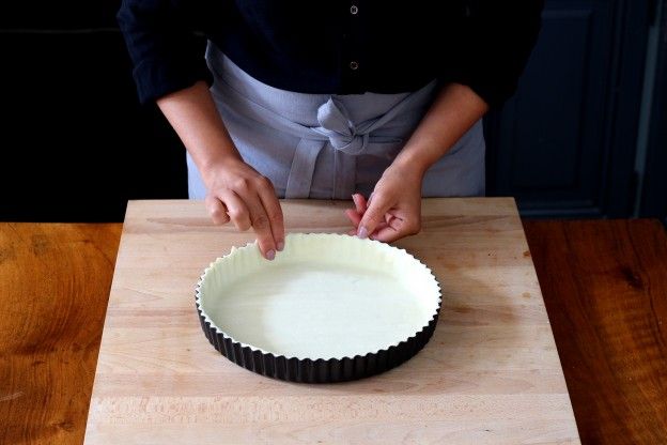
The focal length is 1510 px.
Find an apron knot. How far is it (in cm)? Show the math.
Position in the image: (340, 128)
Edge pixels: (321, 105), (360, 153)
Apparent size = sqrt((360 - 321)**2 + (153 - 105)**2) = 62 px
Real size ~ 7.5 cm
Distance from the camera = focal length * real size / apparent size = 1510 * 7.5 / 62 = 182.7 cm
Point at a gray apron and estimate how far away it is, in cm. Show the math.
Position in the image: (330, 137)
Edge pixels: (221, 116), (482, 165)
Apparent size = sqrt((482 - 221)**2 + (165 - 116)**2) = 266 px
Real size ~ 32.8 cm
Distance from the camera = focal length * real size / apparent size = 1510 * 32.8 / 266 = 186.2 cm
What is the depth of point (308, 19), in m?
1.765
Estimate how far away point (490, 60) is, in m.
1.800
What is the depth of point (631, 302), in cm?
175.5
